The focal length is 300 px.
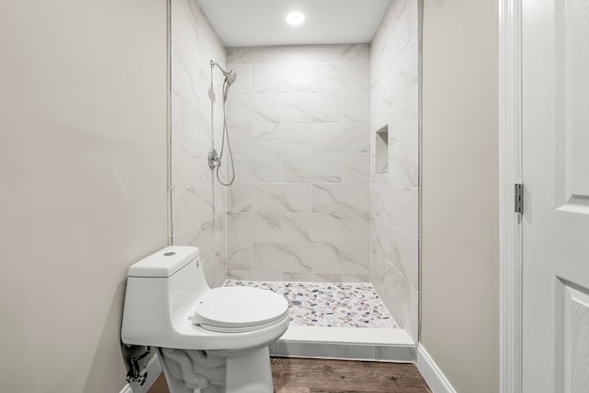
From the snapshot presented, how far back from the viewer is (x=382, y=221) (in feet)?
7.85

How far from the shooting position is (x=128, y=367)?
1.34 metres

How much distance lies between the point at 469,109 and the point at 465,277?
686 millimetres

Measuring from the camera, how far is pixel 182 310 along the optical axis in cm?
135

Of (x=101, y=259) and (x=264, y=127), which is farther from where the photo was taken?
(x=264, y=127)

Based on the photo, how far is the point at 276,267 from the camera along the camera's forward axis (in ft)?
9.37

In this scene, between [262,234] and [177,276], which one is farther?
[262,234]

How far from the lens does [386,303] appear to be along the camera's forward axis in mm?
2257

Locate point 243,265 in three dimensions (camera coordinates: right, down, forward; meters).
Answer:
(-0.50, 0.68, 2.88)

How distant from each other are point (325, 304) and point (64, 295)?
5.87ft

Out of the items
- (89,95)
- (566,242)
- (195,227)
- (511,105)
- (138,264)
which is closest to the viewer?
(566,242)

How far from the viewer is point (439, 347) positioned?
146cm

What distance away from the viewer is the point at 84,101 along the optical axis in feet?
3.54

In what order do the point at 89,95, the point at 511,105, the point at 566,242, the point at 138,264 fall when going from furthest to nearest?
the point at 138,264, the point at 89,95, the point at 511,105, the point at 566,242

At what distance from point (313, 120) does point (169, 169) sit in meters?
1.49

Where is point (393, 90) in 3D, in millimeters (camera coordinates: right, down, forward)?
(691, -740, 2063)

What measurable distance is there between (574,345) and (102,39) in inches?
72.2

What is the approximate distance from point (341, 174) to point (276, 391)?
5.97 feet

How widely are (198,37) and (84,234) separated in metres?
1.67

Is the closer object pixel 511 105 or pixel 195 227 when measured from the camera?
pixel 511 105

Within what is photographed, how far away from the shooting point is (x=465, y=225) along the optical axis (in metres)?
1.21

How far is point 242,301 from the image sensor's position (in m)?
1.41

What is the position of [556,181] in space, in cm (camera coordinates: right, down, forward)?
(70, -4, 79)
